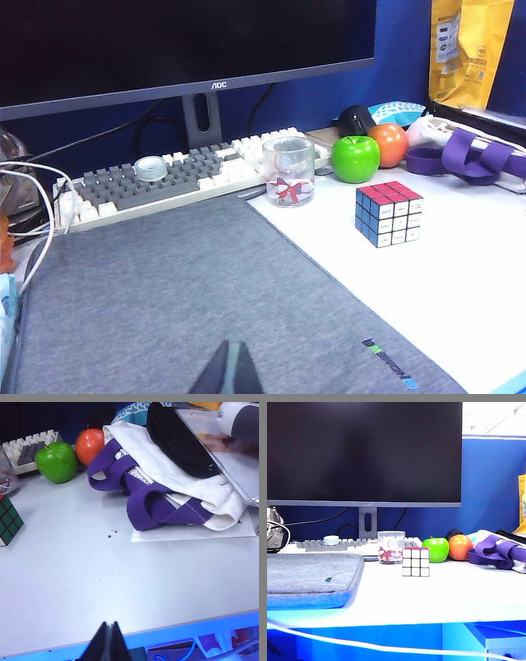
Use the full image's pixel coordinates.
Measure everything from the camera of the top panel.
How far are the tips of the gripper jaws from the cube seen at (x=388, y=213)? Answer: Estimated at 367 millimetres.
